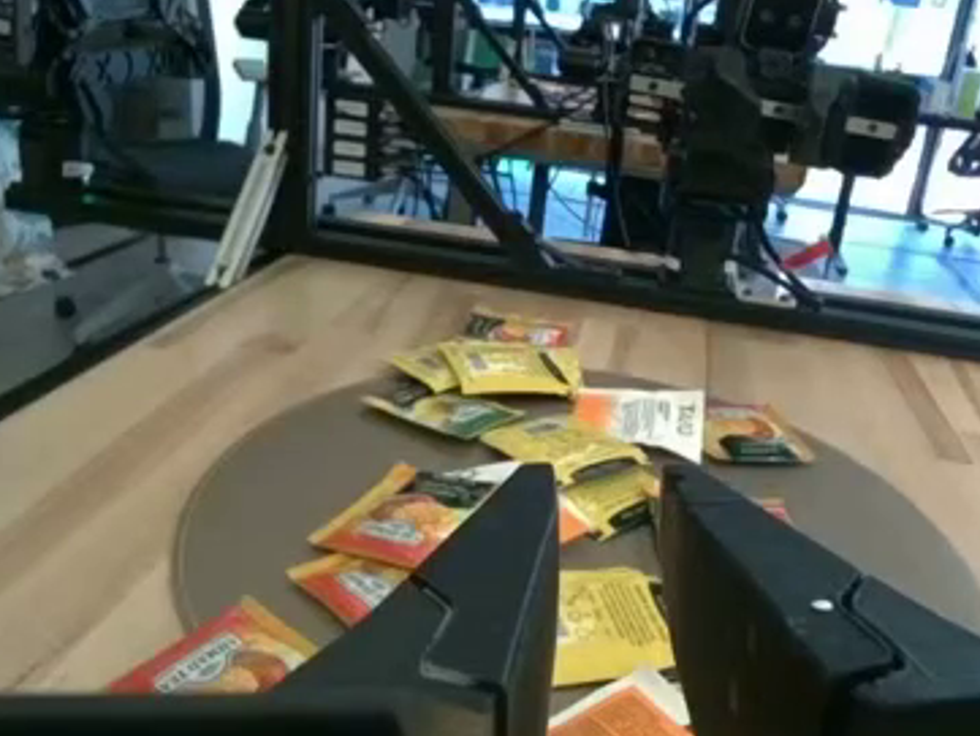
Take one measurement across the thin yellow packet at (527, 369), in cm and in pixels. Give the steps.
True span ≈ 8.5 cm
Opposite edges: (451, 369), (579, 369)
Span in pixels = 579 - 451 = 128 px
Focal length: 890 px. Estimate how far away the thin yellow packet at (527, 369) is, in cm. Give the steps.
Distance from the camera = focal length * true span / span in pixels = 890 * 8.5 / 128 = 59.1 cm
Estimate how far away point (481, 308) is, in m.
0.70
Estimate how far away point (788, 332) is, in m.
0.74
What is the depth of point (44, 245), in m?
3.08
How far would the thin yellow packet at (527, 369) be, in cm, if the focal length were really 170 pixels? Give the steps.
Distance from the camera = focal length * true span / span in pixels = 170 * 8.5 / 128 = 11.3 cm
